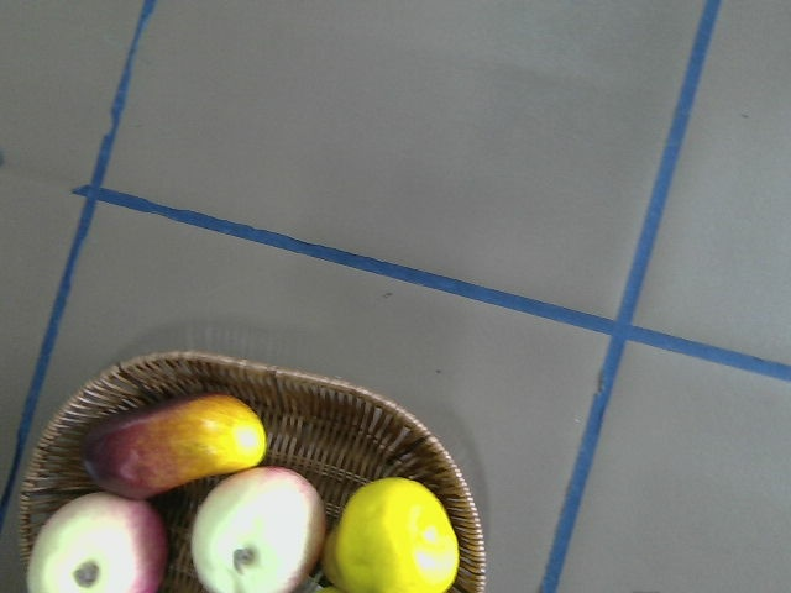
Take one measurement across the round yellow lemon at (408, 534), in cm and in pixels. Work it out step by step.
True size ≈ 7.5 cm
Edge pixels: (330, 534), (454, 534)
Apparent size = 454 − 330 = 124 px
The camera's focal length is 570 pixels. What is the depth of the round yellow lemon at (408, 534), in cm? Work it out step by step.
Distance from the camera = focal length × true size ÷ apparent size = 570 × 7.5 ÷ 124 = 34.5 cm
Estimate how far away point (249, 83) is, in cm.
42.6
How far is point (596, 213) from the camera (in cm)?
39.0
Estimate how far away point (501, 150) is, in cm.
40.0
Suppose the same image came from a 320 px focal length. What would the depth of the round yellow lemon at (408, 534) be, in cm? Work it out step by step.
Distance from the camera = focal length × true size ÷ apparent size = 320 × 7.5 ÷ 124 = 19.4 cm
